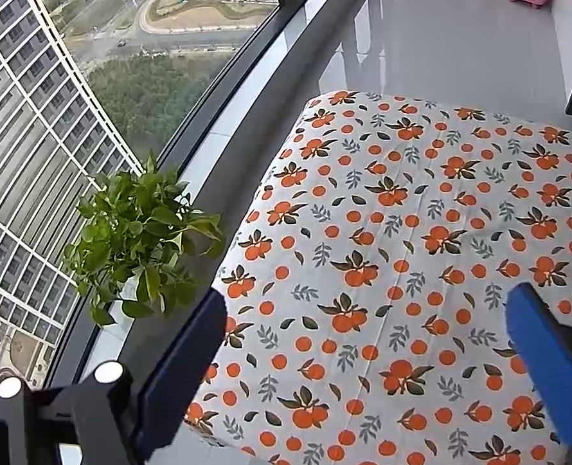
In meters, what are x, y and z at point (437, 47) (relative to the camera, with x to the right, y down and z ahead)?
(0.729, -0.914, 1.689)

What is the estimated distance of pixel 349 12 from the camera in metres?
1.987

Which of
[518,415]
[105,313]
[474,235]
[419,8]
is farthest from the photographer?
[419,8]

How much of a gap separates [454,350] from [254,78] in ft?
4.474

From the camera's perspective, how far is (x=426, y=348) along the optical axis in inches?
17.98

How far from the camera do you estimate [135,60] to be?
3.819 feet

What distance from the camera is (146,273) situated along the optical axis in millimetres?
944

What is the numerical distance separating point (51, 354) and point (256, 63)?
4.483 ft

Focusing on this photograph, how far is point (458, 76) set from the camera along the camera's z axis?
155.3cm

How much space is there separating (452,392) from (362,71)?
5.234ft

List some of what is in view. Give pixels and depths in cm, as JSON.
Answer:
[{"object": "glossy grey floor", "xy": [447, 26], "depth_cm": 176.0}]

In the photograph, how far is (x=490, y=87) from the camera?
1478 millimetres

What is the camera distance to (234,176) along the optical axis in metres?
1.423

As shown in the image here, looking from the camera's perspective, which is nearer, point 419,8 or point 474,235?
point 474,235

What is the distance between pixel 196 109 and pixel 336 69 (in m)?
0.723

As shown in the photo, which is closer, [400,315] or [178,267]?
[400,315]

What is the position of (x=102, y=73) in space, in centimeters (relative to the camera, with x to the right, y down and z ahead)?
(-59.3, -46.1, 106.4)

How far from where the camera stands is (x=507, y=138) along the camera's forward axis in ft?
1.888
